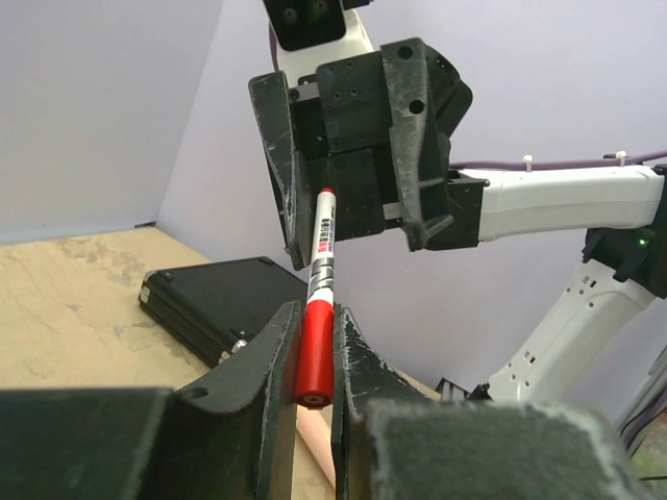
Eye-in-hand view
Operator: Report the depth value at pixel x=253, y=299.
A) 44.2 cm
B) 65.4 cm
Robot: B
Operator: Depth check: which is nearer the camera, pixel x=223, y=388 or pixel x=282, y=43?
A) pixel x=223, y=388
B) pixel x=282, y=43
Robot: A
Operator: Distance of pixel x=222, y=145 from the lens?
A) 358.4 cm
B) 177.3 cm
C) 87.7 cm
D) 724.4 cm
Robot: C
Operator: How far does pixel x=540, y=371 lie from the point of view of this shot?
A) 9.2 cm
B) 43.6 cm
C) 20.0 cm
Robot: B
